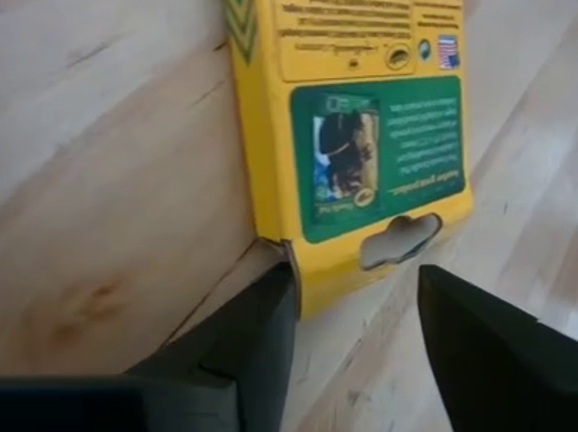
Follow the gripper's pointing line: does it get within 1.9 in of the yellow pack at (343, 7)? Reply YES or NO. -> NO
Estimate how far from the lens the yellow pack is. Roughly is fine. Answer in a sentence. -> I'd estimate 4 in.
